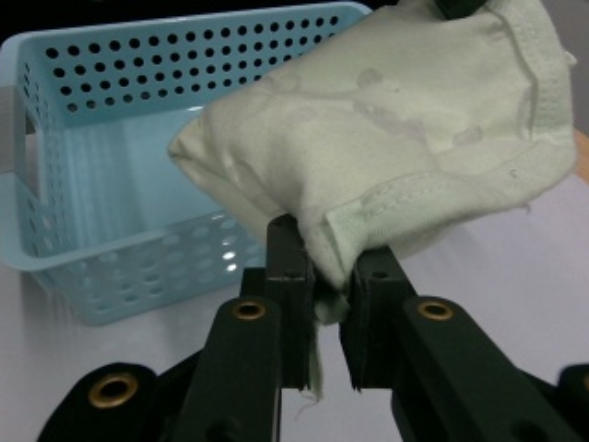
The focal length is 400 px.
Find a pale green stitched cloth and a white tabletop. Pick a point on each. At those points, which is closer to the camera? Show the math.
Pale green stitched cloth: pixel (392, 139), depth ≈ 9.9 cm
White tabletop: pixel (542, 304), depth ≈ 27.0 cm
Comparison: 9.9 < 27.0
Answer: pale green stitched cloth
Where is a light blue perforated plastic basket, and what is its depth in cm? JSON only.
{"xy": [124, 120], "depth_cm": 35.5}
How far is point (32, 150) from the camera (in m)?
0.328
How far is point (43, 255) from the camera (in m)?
0.199
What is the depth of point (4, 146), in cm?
21.3
